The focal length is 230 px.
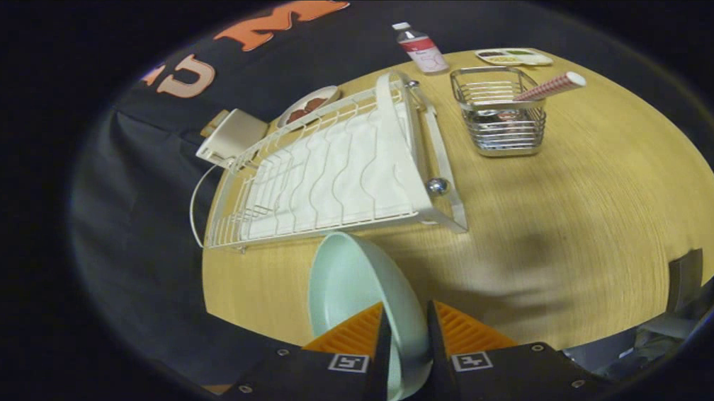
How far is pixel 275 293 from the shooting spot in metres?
0.330

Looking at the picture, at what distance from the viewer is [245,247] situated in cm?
44.0

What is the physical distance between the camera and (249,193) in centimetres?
51.0

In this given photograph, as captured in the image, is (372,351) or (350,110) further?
(350,110)

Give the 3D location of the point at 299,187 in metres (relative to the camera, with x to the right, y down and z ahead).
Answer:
(-0.100, -0.028, 0.391)

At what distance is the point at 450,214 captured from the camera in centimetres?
21.8

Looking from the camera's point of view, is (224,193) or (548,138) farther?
(224,193)

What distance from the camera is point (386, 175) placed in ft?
0.956

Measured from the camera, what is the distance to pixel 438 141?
0.852 ft

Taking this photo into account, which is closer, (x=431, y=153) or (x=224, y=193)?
(x=431, y=153)

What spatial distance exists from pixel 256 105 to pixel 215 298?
67.7 cm

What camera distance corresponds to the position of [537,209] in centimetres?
16.9

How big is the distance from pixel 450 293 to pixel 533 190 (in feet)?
0.467

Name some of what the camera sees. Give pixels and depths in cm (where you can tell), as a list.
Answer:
- red-and-white patterned spoon handle [550,85]
- light wood-grain tabletop [591,202]: 13.4 cm
- cream boxy appliance [230,136]: 53.7 cm
- chrome wire basket [502,107]
- pale mint-green round plate [353,288]
- red label [422,47]

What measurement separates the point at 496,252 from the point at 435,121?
0.206m

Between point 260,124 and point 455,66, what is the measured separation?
0.557 m

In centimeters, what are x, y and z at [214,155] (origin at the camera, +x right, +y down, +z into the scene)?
(-39.7, -15.1, 54.3)

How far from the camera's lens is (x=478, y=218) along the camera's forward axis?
0.665ft
